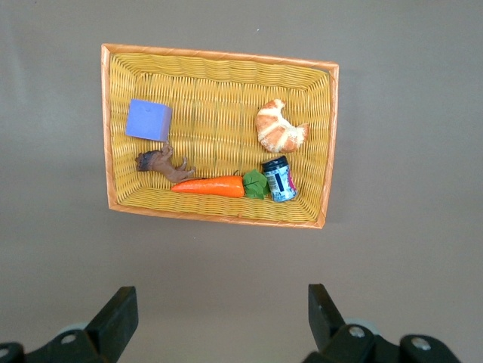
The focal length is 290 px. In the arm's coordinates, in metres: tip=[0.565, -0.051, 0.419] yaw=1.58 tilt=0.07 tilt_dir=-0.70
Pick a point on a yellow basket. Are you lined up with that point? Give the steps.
Yellow basket: pixel (215, 91)
Going straight down, the gripper lands at: (245, 179)
Offset right in the picture ≈ -0.055 m
Offset up in the picture ≈ 0.161 m
Picture right, in the arm's axes = (cos(yaw), sin(yaw)) = (cos(1.58), sin(1.58)) = (-0.009, 1.000)
Picture up, in the arm's axes = (-sin(yaw), cos(yaw)) = (-1.000, -0.009)
Move = offset right * picture right + offset up * picture up = -0.055 * (-0.009, 1.000) + 0.161 * (-1.000, -0.009) = (-0.161, -0.056) m
New position = tip + move = (0.565, -0.051) + (-0.161, -0.056) = (0.404, -0.107) m
Length of the move = sqrt((-0.161)^2 + (-0.056)^2) = 0.170 m
Lined up (within 0.02 m)? 0.170 >= 0.02, so no
